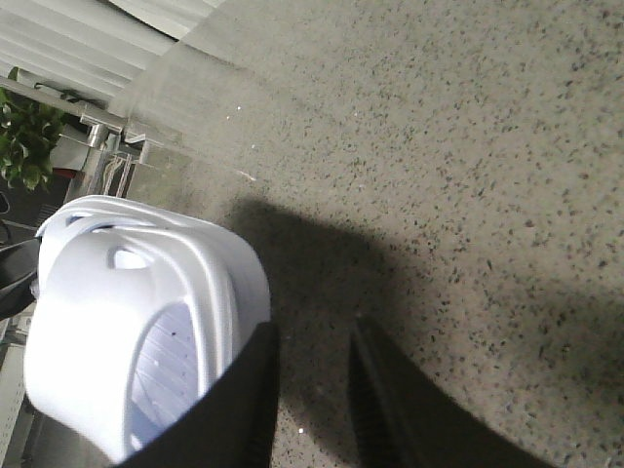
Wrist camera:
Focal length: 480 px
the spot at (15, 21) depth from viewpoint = 106 cm
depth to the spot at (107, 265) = 22 cm
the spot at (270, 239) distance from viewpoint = 35 cm
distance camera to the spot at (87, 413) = 20 cm
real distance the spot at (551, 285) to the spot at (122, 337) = 16 cm
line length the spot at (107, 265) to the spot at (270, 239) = 15 cm
